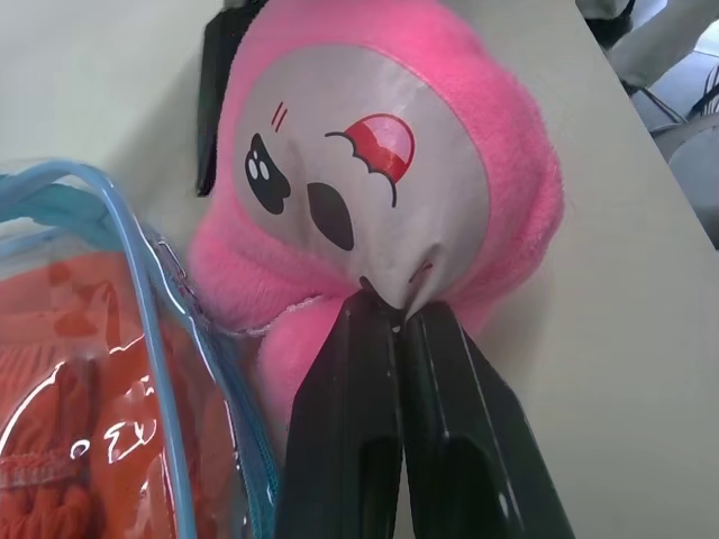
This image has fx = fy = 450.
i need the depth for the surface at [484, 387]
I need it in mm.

~65 mm

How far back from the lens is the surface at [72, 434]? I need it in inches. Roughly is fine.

~5 in

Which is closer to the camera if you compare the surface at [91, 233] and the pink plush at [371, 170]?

the pink plush at [371, 170]

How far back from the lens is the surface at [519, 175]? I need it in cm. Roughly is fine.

~8 cm

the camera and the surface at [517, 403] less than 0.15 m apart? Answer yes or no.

yes

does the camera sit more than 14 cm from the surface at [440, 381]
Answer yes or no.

no

